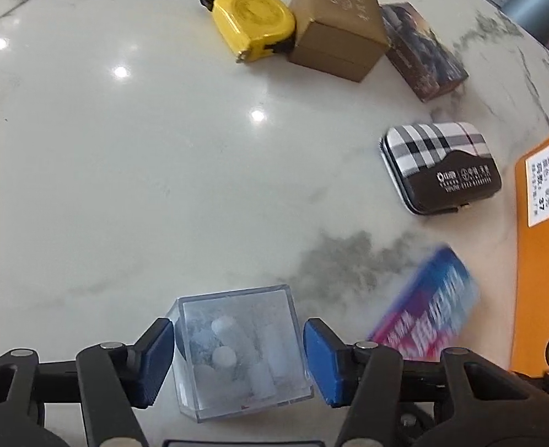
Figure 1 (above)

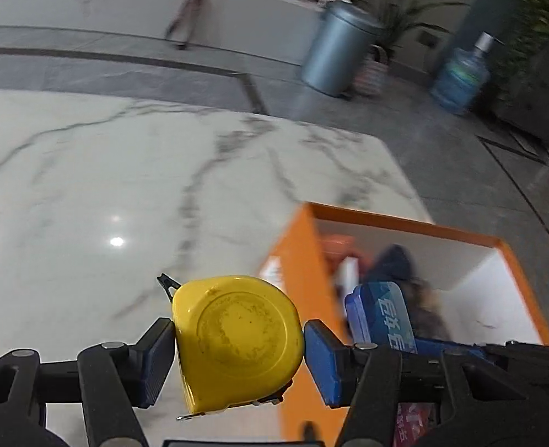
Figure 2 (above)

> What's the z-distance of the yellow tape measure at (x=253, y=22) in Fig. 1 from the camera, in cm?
About 24.3 cm
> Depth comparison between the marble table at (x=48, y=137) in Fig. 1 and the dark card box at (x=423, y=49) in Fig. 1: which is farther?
The dark card box
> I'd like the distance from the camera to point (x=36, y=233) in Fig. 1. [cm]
About 17.3 cm
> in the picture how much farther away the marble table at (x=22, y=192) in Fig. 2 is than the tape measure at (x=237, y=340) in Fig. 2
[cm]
About 23.7 cm
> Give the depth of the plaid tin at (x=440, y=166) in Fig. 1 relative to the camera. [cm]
About 25.6 cm
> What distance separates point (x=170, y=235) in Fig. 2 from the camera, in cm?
About 42.2 cm
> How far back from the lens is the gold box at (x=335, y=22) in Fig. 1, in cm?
About 23.6 cm
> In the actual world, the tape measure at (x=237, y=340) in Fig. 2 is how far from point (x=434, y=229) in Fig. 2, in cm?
About 33.6 cm
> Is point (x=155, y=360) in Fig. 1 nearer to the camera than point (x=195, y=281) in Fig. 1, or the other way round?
Point (x=155, y=360) in Fig. 1
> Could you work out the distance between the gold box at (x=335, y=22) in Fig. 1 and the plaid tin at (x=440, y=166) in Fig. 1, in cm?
About 11.4 cm
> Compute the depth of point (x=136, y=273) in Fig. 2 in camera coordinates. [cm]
About 37.4 cm
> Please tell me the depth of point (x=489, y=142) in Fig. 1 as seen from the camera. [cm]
About 32.6 cm
